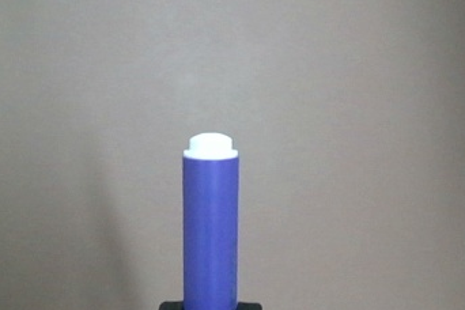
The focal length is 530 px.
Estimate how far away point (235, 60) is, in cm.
41.4
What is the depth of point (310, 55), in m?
0.43
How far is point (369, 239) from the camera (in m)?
0.43
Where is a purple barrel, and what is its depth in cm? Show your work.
Pixel: (208, 267)
Endpoints: (182, 295), (237, 295)
Size in the image = 237 - 182 = 55 px
Actual size ≈ 1.5 cm
Depth = focal length * actual size / size in the image = 530 * 1.5 / 55 = 14.5 cm
